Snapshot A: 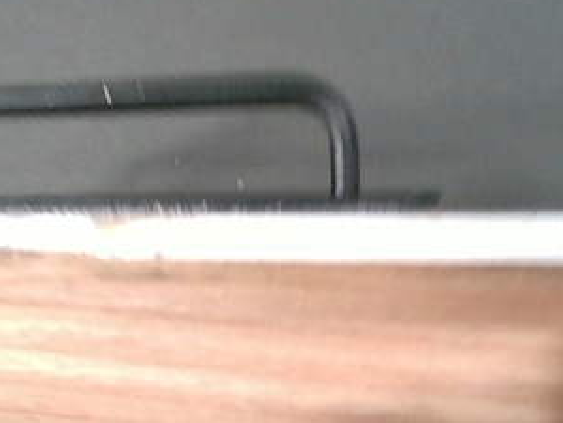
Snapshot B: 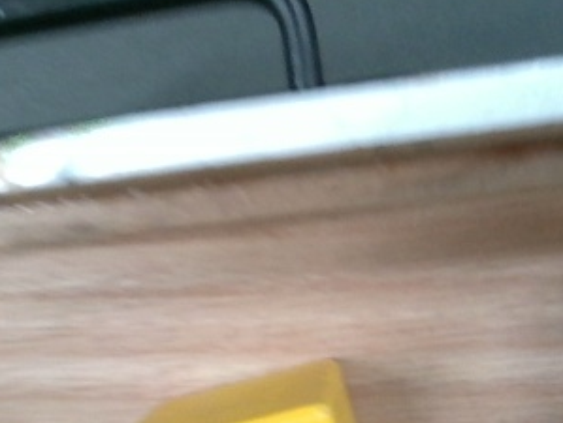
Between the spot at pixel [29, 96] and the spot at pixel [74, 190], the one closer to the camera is the spot at pixel [74, 190].
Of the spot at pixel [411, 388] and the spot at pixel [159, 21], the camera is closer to the spot at pixel [411, 388].
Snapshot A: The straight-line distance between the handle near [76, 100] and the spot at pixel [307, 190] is fifteen centimetres.
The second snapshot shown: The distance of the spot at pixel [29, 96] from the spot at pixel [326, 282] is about seventeen centimetres.
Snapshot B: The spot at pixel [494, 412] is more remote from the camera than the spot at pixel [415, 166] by three centimetres.
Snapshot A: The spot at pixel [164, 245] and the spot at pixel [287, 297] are eight centimetres apart.
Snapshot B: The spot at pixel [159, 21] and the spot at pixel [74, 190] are eighteen centimetres apart.
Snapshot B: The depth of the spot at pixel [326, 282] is nineteen centimetres.
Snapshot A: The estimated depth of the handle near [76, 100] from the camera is twenty centimetres.
